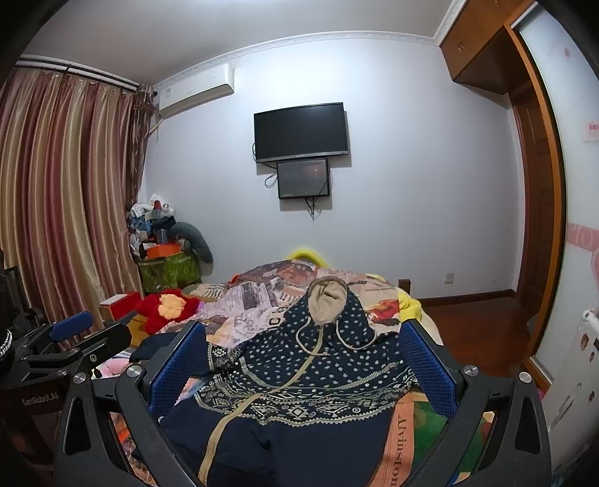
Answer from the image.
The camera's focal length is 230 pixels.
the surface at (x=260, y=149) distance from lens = 1.700 m
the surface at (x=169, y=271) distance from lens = 1.634 m
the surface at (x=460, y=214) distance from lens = 1.573 m
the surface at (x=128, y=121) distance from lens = 1.562 m
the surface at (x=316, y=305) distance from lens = 0.714 m
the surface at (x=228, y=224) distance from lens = 1.945 m
